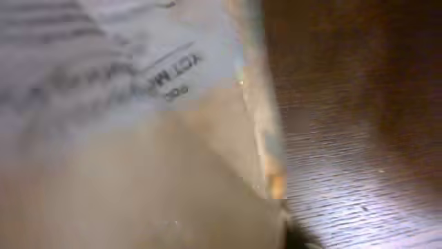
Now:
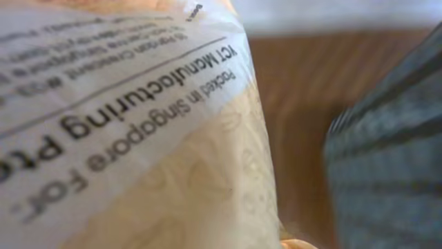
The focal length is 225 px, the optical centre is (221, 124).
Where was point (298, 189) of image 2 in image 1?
[387, 30]
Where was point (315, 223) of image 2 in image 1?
[417, 124]
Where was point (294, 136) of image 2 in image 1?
out of view
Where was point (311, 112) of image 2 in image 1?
out of view
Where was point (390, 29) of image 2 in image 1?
out of view
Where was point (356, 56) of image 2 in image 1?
out of view
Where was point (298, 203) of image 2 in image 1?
[382, 70]
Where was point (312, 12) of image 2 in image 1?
out of view
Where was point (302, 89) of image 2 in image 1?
out of view
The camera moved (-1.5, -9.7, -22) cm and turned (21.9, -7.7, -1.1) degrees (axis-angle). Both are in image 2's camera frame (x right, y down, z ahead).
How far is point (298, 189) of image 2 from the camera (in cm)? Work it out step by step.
Match in image 1: (387, 30)
Lens distortion: small
Corrected for the turn = (387, 30) rotated by (-21.9, 7.7, 1.1) degrees = (423, 120)
Parallax in x = 423 − 298 = 125 px
Pixels from centre = 423 − 221 = 202 px
Depth = (focal length × move right − pixels from centre × move ahead) ÷ parallax = (225 × (-1.5) − 202 × (-22)) ÷ 125 = (-337.5 − (-4444)) ÷ 125 = 4106.5 ÷ 125 = 32.9 cm
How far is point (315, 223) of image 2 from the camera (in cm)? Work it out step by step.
Match in image 1: (417, 124)
Lens distortion: small
Corrected for the turn = (417, 124) rotated by (-21.9, 7.7, 1.1) degrees = (499, 227)
Parallax in x = 499 − 315 = 184 px
Pixels from centre = 499 − 221 = 278 px
Depth = (focal length × move right − pixels from centre × move ahead) ÷ parallax = (225 × (-1.5) − 278 × (-22)) ÷ 184 = (-337.5 − (-6116)) ÷ 184 = 5778.5 ÷ 184 = 31.4 cm
